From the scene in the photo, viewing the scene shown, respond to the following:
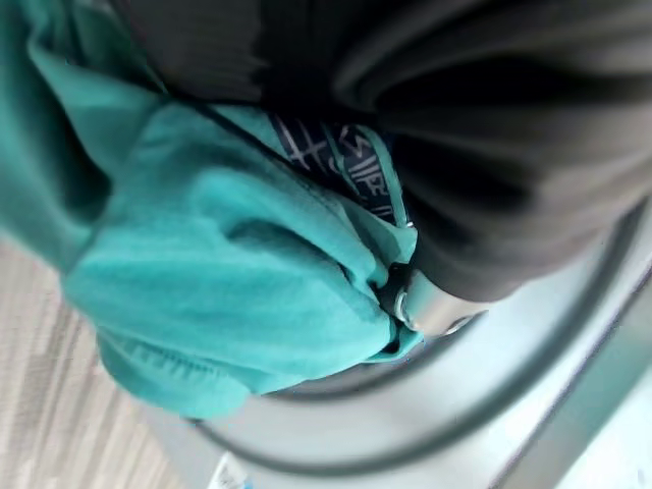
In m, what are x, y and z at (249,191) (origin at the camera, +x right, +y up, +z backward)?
(-0.021, 0.018, -0.081)

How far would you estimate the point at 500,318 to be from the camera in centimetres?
17.2

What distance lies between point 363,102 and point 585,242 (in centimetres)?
5.8

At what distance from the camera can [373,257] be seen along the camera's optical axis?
0.092 metres

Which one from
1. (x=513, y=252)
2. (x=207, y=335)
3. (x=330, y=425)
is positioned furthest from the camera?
(x=330, y=425)

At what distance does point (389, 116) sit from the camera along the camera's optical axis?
0.066 m

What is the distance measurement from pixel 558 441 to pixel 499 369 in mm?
40

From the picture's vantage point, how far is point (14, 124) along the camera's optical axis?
0.084 m

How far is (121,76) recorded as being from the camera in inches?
3.88

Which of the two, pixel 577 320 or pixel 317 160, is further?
pixel 577 320

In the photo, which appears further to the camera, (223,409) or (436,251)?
(223,409)

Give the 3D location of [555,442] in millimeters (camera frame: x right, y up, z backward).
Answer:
(110, -88, -156)

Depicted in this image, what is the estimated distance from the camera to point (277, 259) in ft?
0.280

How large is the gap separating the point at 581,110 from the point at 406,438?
0.653 ft

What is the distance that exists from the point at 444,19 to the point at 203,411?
0.383 ft

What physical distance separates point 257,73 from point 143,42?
0.093ft

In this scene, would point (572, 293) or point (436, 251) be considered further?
point (572, 293)

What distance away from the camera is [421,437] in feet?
0.631

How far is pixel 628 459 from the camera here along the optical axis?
14.5 centimetres

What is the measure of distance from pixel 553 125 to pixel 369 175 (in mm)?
54

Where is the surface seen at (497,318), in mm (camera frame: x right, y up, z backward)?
(89, -30, -172)

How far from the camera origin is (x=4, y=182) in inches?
3.50

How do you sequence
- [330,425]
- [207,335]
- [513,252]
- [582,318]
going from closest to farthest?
[513,252]
[207,335]
[582,318]
[330,425]
